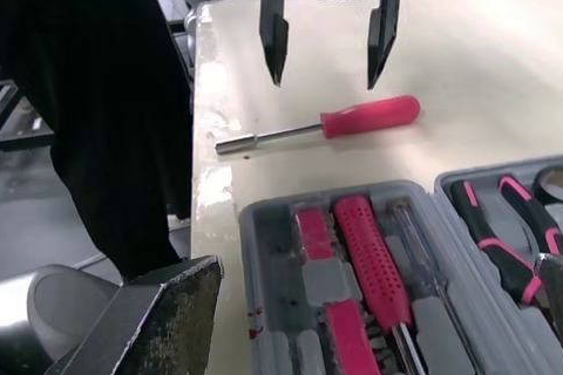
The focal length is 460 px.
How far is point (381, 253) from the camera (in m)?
0.26
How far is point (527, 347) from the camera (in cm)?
22.0
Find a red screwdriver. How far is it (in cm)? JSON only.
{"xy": [399, 110], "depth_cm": 38.5}
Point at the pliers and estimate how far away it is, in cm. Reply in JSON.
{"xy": [519, 278], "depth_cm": 24.7}
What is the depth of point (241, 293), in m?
0.26
